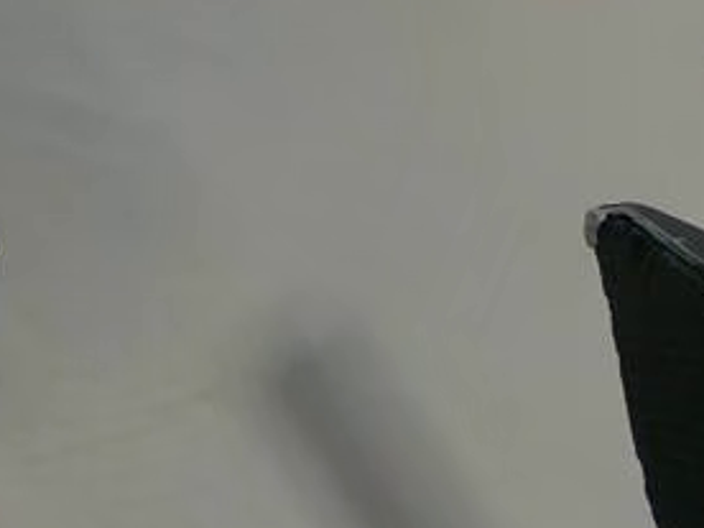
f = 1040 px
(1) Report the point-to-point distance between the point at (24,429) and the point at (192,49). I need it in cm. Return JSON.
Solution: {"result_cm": 33.8}
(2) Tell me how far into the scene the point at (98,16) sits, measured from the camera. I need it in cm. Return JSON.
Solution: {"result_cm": 76.2}
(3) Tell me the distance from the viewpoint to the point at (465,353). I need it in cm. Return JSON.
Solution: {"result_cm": 58.1}
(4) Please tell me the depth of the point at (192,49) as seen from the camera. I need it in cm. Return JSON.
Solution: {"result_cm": 74.9}
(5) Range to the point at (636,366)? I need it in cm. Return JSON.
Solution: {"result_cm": 10.7}
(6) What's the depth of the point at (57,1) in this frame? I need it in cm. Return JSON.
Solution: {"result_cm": 76.8}
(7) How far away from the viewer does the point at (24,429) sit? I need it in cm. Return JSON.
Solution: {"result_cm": 51.7}
